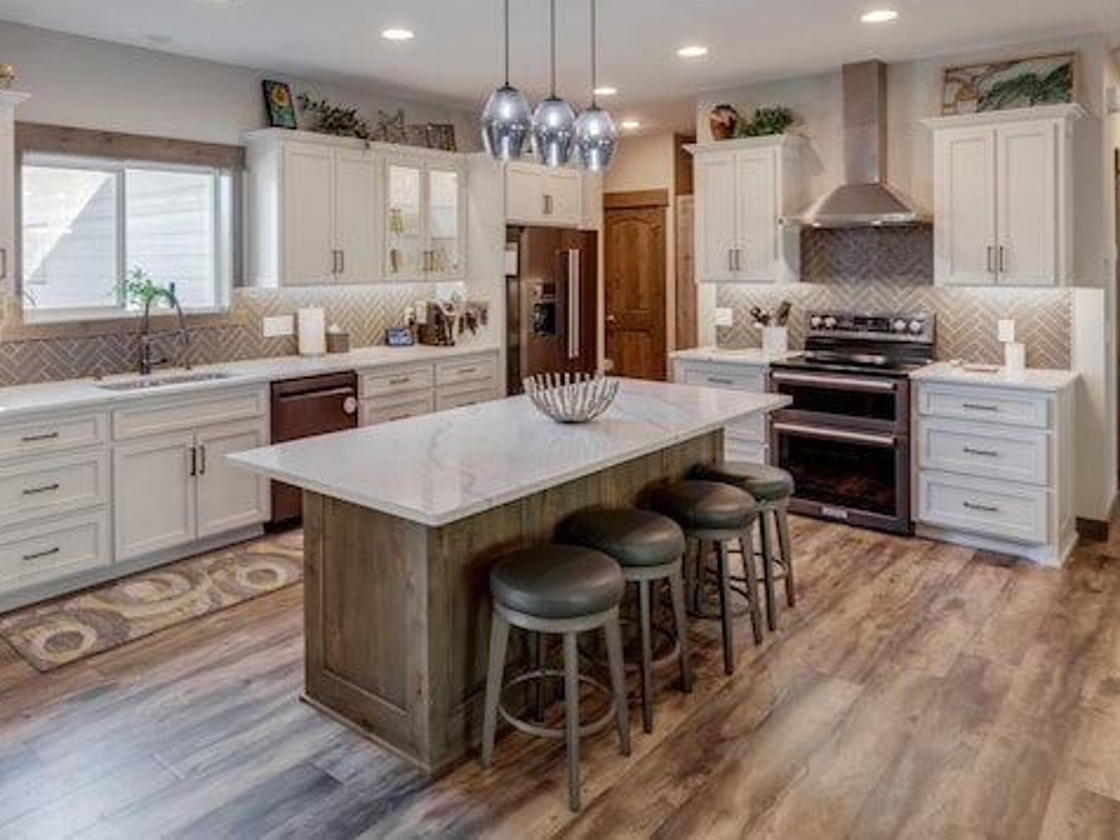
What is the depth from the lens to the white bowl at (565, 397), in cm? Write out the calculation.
Opposite edges: (523, 388), (618, 388)
Real size across the line of sight ~ 37.4 cm
Size in pixels = 618 - 523 = 95 px
Focal length ~ 870 px
Distance = focal length * real size / size in pixels = 870 * 37.4 / 95 = 342.5 cm
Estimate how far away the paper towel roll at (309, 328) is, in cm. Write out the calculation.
Opposite edges: (311, 307), (311, 356)
Real size across the line of sight ~ 31.1 cm
Size in pixels = 356 - 307 = 49 px
Distance = focal length * real size / size in pixels = 870 * 31.1 / 49 = 552.2 cm
